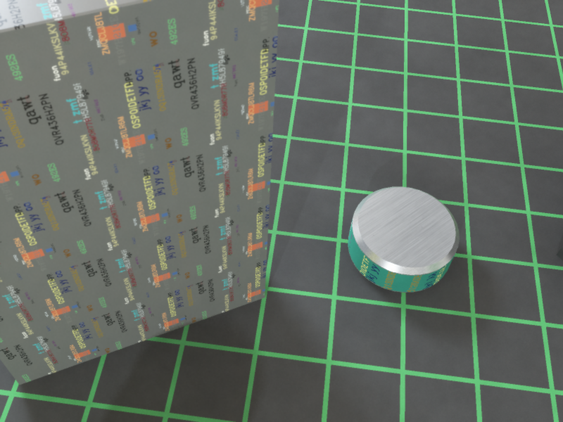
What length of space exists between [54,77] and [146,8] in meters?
0.048

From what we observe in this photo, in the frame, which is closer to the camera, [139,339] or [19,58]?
[19,58]

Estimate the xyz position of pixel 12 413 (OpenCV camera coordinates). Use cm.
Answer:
(-18.4, 13.9, 44.1)

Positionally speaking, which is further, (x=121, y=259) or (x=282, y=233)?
(x=282, y=233)

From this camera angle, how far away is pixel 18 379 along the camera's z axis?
445mm

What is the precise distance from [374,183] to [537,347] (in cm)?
19.1

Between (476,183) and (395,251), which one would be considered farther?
(476,183)

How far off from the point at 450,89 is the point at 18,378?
475 mm

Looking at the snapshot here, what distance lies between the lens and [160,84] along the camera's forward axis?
29.3cm

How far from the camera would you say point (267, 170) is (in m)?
0.376

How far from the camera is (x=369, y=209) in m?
0.514

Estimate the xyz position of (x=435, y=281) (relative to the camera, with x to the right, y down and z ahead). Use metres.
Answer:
(0.121, 0.056, 0.507)

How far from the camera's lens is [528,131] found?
623mm

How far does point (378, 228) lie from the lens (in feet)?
1.653

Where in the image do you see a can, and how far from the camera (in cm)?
[402,239], 49.8 cm

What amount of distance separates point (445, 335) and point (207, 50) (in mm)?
306

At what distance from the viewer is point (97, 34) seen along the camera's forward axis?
0.852 ft

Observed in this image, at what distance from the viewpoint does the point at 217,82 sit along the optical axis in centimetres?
30.7
